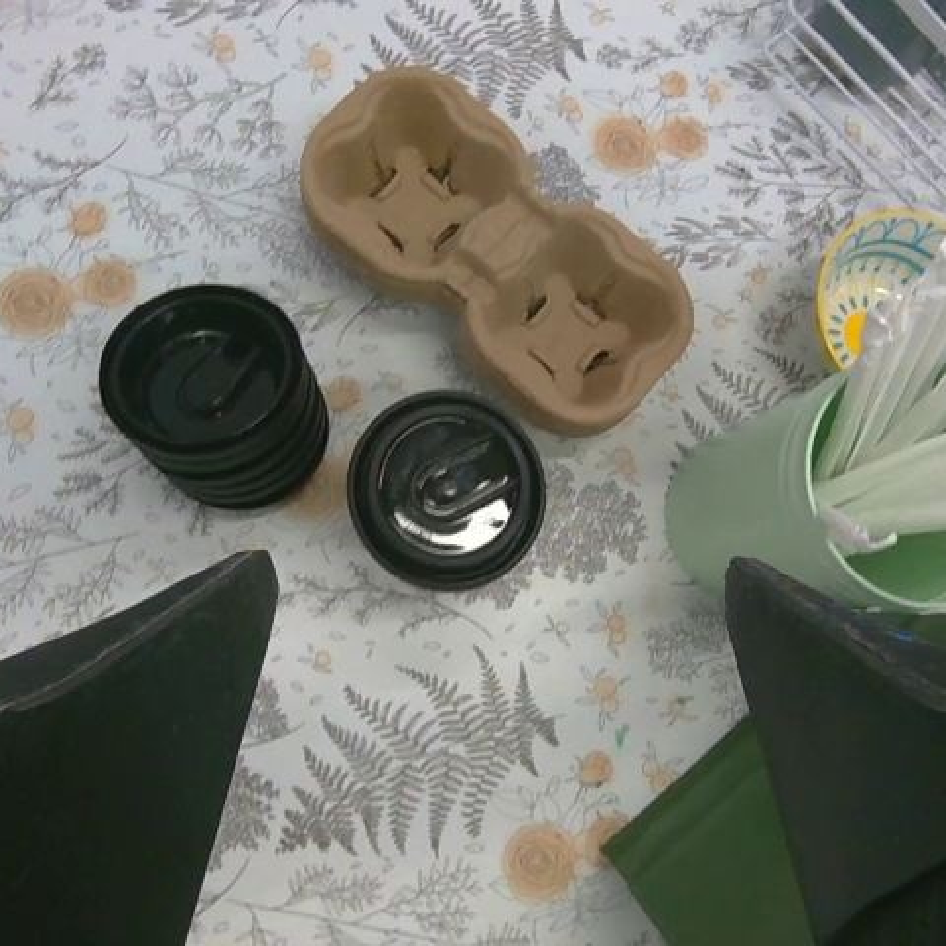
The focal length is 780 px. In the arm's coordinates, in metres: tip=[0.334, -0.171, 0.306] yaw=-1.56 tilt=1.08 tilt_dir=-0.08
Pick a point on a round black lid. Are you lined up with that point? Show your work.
Round black lid: pixel (202, 365)
Spot straight below the gripper: (411, 613)
Offset right in the picture ~ -0.106 m
Offset up in the picture ~ 0.112 m
Picture right, in the arm's axes = (cos(yaw), sin(yaw)) = (cos(-1.56), sin(-1.56)) = (0.011, -1.000)
Picture up, in the arm's axes = (-sin(yaw), cos(yaw)) = (1.000, 0.011)
Move = offset right * picture right + offset up * picture up = -0.106 * (0.011, -1.000) + 0.112 * (1.000, 0.011) = (0.111, 0.107) m
New position = tip + move = (0.334, -0.171) + (0.111, 0.107) = (0.445, -0.064) m
Length of the move = sqrt(0.111**2 + 0.107**2) = 0.154 m
Lined up (within 0.02 m)? 0.154 >= 0.02, so no
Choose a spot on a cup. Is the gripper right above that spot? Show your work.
Cup: pixel (742, 491)
Spot straight below the gripper: (411, 613)
Offset right in the picture ~ 0.144 m
Offset up in the picture ~ 0.053 m
Picture right, in the arm's axes = (cos(yaw), sin(yaw)) = (cos(-1.56), sin(-1.56)) = (0.011, -1.000)
Picture up, in the arm's axes = (-sin(yaw), cos(yaw)) = (1.000, 0.011)
Move = offset right * picture right + offset up * picture up = 0.144 * (0.011, -1.000) + 0.053 * (1.000, 0.011) = (0.055, -0.143) m
New position = tip + move = (0.334, -0.171) + (0.055, -0.143) = (0.389, -0.314) m
Length of the move = sqrt(0.055**2 + (-0.143)**2) = 0.153 m
Lined up (within 0.02 m)? 0.153 >= 0.02, so no
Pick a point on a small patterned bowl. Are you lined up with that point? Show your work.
Small patterned bowl: pixel (885, 247)
Spot straight below the gripper: (411, 613)
Offset right in the picture ~ 0.274 m
Offset up in the picture ~ 0.218 m
Picture right, in the arm's axes = (cos(yaw), sin(yaw)) = (cos(-1.56), sin(-1.56)) = (0.011, -1.000)
Picture up, in the arm's axes = (-sin(yaw), cos(yaw)) = (1.000, 0.011)
Move = offset right * picture right + offset up * picture up = 0.274 * (0.011, -1.000) + 0.218 * (1.000, 0.011) = (0.221, -0.272) m
New position = tip + move = (0.334, -0.171) + (0.221, -0.272) = (0.555, -0.443) m
Length of the move = sqrt(0.221**2 + (-0.272)**2) = 0.350 m
Lined up (within 0.02 m)? 0.350 >= 0.02, so no
